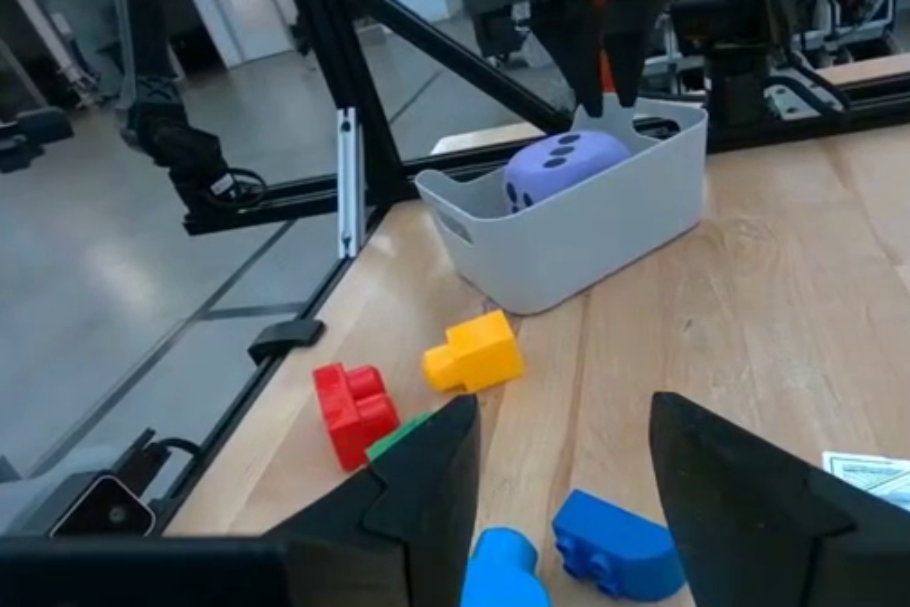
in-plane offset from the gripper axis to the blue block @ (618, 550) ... 32 millimetres right, 104 millimetres down
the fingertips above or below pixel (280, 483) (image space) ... above
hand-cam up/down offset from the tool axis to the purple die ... 14 millimetres up
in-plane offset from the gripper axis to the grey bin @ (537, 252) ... 9 millimetres right, 40 millimetres down
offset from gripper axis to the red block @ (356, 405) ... 96 millimetres left, 108 millimetres down
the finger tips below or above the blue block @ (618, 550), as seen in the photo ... above
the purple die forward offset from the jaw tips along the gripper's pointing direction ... 314 millimetres
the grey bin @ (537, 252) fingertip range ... 278 millimetres
